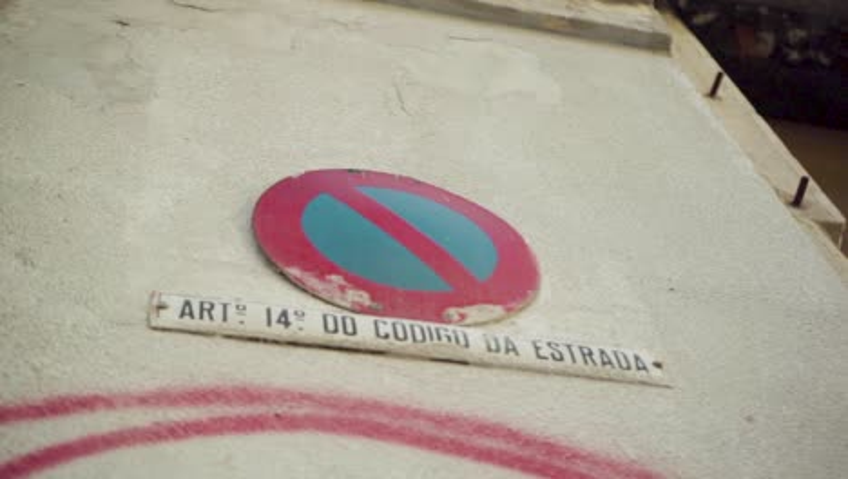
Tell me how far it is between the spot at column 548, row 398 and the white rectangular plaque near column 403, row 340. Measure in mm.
Estimated: 261 millimeters.
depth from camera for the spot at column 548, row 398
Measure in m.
Roughly 1.977 meters.
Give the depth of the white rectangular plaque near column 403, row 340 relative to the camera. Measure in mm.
1984 millimeters.
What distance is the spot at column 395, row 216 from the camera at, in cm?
The depth is 221.6 centimeters.
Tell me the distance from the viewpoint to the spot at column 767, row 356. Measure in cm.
Looks like 218.4 centimeters.
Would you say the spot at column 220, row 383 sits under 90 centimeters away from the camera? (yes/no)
no
